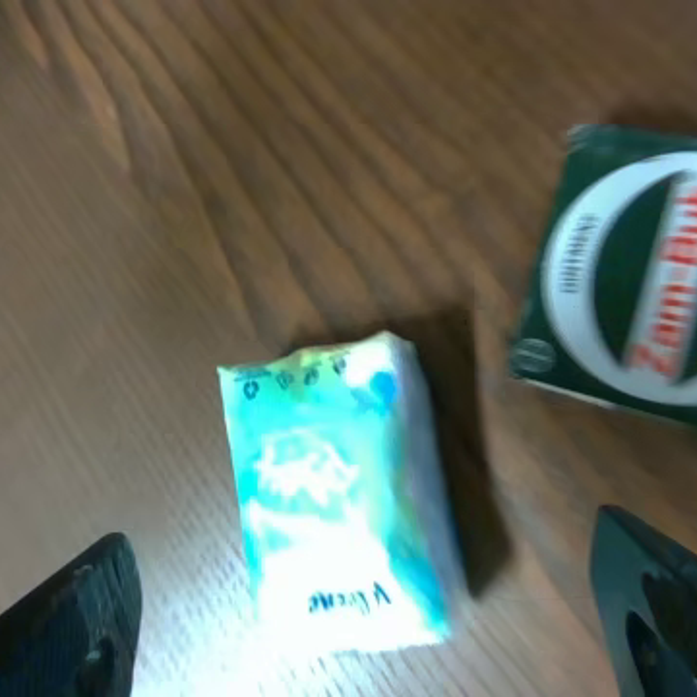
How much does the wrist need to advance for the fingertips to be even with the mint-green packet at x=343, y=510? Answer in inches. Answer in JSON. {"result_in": 1.8}
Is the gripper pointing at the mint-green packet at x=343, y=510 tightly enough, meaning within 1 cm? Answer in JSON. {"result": false}
